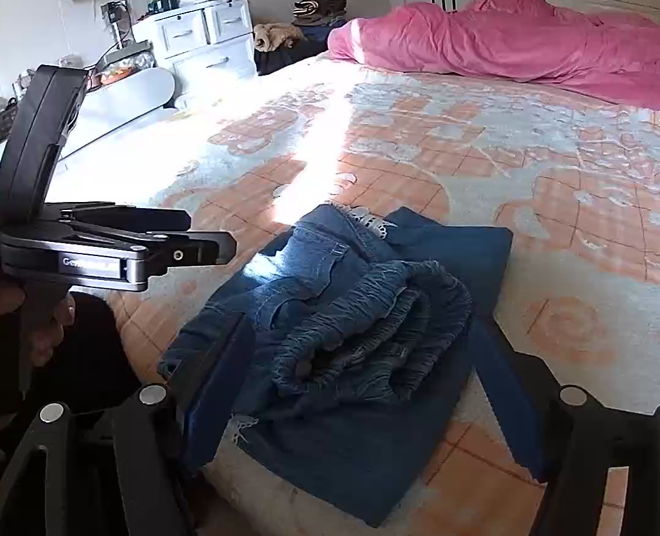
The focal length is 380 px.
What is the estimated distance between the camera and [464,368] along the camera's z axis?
0.685 feet

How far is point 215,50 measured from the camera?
1.56 meters

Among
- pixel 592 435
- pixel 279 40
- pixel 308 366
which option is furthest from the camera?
pixel 279 40

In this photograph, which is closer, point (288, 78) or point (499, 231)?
point (499, 231)

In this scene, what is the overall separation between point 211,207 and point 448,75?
686mm

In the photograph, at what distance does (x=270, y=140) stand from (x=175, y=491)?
1.934 ft

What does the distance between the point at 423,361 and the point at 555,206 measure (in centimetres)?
24.6

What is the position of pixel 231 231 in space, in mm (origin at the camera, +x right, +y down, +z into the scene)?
(-106, -38, 396)

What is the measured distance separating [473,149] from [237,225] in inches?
12.41

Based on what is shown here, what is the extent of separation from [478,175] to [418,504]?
352 mm

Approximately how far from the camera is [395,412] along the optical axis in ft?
0.66

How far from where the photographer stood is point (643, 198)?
1.010 ft

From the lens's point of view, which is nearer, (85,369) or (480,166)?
(85,369)

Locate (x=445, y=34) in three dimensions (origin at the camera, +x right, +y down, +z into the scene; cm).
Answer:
(27.6, -57.0, 76.2)

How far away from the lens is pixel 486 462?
169mm

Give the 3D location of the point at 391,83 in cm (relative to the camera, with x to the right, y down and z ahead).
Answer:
(12.7, -39.5, 73.1)

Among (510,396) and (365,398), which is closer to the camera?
(510,396)

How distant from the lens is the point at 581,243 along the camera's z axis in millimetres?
283

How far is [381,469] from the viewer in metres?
0.18

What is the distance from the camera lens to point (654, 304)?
0.693 feet

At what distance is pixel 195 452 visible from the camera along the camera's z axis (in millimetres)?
70

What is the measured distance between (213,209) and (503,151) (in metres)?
0.38

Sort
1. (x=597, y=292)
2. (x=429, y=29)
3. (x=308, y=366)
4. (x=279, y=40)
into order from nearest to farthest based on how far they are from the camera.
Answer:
1. (x=308, y=366)
2. (x=597, y=292)
3. (x=429, y=29)
4. (x=279, y=40)
